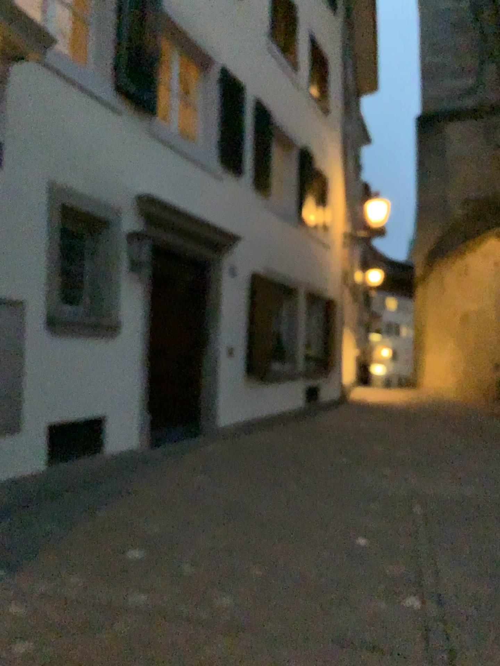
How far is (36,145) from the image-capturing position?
450cm

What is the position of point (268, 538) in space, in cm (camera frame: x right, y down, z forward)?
(13, 146, 390)

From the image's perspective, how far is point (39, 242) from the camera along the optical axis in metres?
4.54

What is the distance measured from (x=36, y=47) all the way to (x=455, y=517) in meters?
4.37

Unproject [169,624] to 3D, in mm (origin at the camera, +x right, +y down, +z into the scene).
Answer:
(-378, 1420, 2699)

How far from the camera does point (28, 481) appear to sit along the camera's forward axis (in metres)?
4.53

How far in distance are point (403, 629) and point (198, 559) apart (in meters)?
1.28

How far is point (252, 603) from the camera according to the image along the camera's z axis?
2.95m

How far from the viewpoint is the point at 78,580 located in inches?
123

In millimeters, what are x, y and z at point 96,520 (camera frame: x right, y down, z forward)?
(-1088, 1389, 4051)

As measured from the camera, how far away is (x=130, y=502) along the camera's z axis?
4504 millimetres

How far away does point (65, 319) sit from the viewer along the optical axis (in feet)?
16.0

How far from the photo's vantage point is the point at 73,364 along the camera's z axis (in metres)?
4.96

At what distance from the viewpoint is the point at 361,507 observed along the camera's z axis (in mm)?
4734

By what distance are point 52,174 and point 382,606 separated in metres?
3.94
